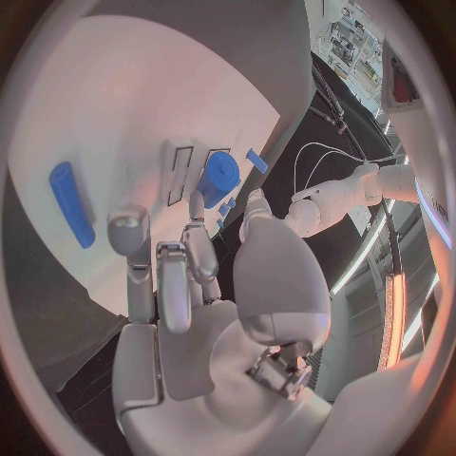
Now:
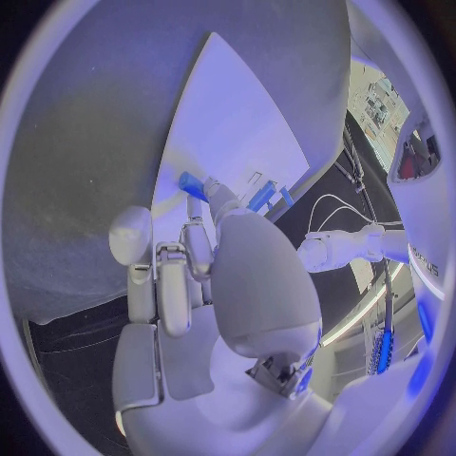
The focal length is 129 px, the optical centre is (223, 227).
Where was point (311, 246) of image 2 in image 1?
[300, 210]
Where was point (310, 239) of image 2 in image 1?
[297, 201]
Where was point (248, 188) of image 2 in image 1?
[182, 181]
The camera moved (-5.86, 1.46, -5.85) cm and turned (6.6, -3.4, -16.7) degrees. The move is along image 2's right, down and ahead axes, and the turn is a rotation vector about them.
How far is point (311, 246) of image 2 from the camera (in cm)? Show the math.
Match in image 1: (300, 210)
Lens distortion: too large to triangulate
Estimated depth ≈ 34.3 cm
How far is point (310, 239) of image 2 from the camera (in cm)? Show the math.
Match in image 1: (297, 201)
Lens distortion: too large to triangulate
Estimated depth ≈ 36.1 cm
